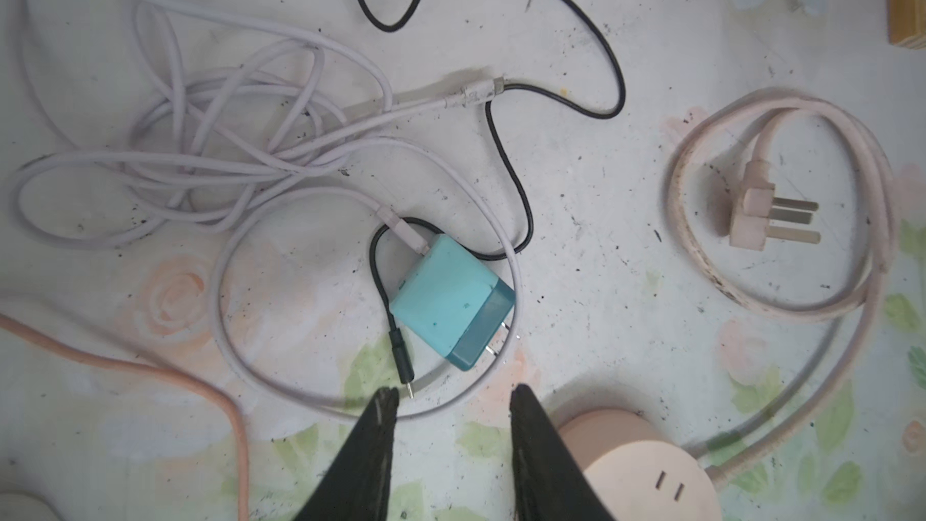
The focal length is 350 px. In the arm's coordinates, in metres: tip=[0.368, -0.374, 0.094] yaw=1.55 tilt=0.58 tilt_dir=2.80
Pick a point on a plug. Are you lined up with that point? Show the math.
Plug: at (759, 208)
Spot straight below the gripper: (425, 349)
Offset right in the image ≈ 0.180 m
Offset up in the image ≈ 0.059 m
Image right, in the arm's axes = (cos(yaw), sin(yaw)) = (cos(1.55), sin(1.55)) = (0.021, 1.000)
Image up, in the arm's axes = (-sin(yaw), cos(yaw)) = (-1.000, 0.021)
Move = offset right * image right + offset up * image up = 0.180 * (0.021, 1.000) + 0.059 * (-1.000, 0.021) = (-0.055, 0.181) m
New position = tip + move = (0.368, -0.374) + (-0.055, 0.181) = (0.313, -0.193) m
Distance to move = sqrt((-0.055)^2 + 0.181^2) = 0.189 m
Lined up (within 0.02 m)? 0.189 >= 0.02, so no
